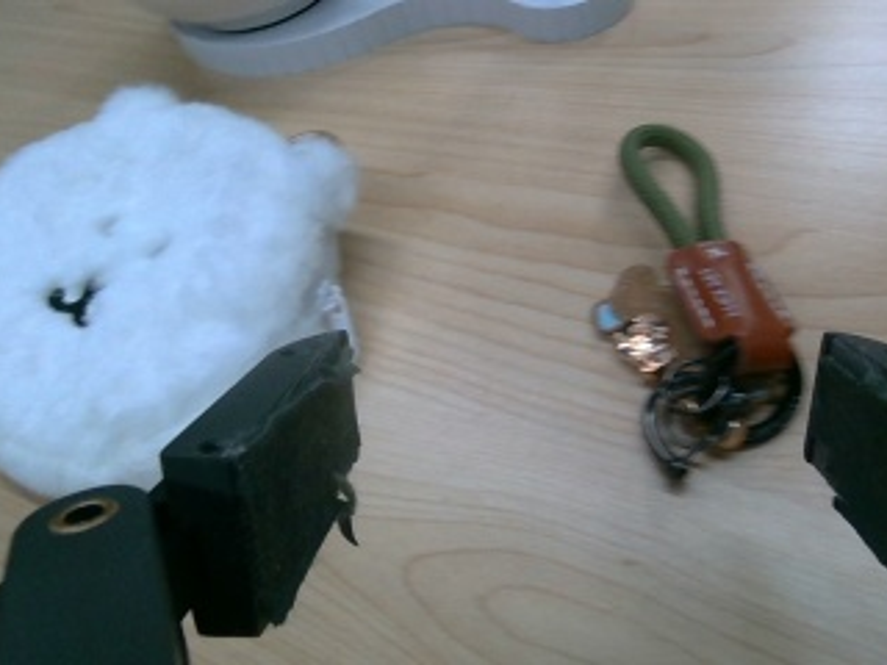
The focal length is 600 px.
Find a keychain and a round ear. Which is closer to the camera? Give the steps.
Keychain: pixel (699, 328), depth: about 14.6 cm
Round ear: pixel (328, 167), depth: about 18.5 cm
Depths: 14.6 < 18.5
Closer to the camera: keychain
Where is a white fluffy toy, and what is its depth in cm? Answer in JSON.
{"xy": [145, 239], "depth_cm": 18.7}
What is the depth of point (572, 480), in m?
0.154
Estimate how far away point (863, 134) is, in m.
0.201
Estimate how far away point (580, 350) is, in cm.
17.4
